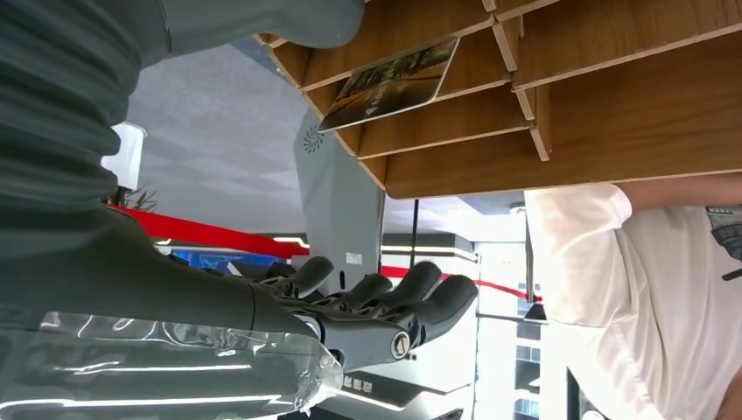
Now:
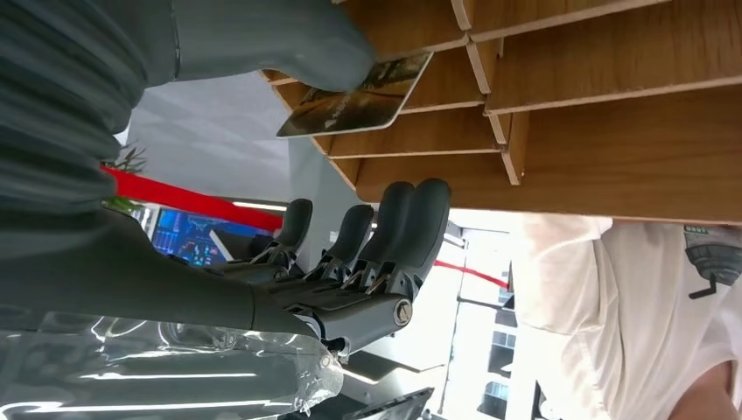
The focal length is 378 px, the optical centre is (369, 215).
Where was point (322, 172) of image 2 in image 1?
[335, 193]
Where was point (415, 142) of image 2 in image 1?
[443, 130]
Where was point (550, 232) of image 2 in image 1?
[570, 225]
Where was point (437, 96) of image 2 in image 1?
[464, 82]
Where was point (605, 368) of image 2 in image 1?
[645, 358]
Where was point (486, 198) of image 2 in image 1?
[517, 177]
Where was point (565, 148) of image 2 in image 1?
[589, 121]
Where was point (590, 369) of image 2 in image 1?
[629, 361]
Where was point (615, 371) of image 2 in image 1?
[656, 360]
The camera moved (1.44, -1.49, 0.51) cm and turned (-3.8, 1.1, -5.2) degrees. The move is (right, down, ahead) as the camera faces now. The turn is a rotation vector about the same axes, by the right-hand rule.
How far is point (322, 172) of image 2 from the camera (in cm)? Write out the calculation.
In image 1: (335, 193)
Lens distortion: small
Corrected for the turn = (335, 193) rotated by (3.8, -1.1, 5.2) degrees = (331, 164)
Shift in x = 331 - 322 = 9 px, too small to triangulate
Estimated depth ≈ 84.4 cm
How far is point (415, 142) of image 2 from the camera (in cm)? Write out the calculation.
In image 1: (443, 130)
Lens distortion: small
Corrected for the turn = (443, 130) rotated by (3.8, -1.1, 5.2) degrees = (445, 111)
Shift in y = 111 - 142 = -31 px
Pixels from centre = 111 - 215 = -104 px
Depth = (focal length * move down - pixels from centre * move ahead) / shift = (378 * (-1.49) - (-104) * 0.51) / (-31) = (-563.22 - (-53.04)) / (-31) = -510.18 / (-31) = 16.5 cm
